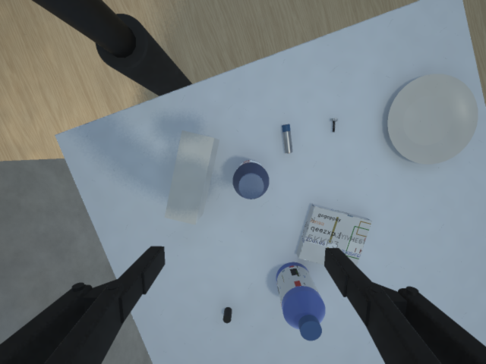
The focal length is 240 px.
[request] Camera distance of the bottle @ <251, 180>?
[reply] about 28.9 centimetres
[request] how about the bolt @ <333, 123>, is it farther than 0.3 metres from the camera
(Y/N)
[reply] Y
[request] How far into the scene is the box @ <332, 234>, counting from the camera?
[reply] about 43.8 centimetres
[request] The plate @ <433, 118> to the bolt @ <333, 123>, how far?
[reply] about 17.4 centimetres
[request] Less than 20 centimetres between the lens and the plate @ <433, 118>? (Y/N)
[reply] N
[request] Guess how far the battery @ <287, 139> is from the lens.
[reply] about 42.7 centimetres
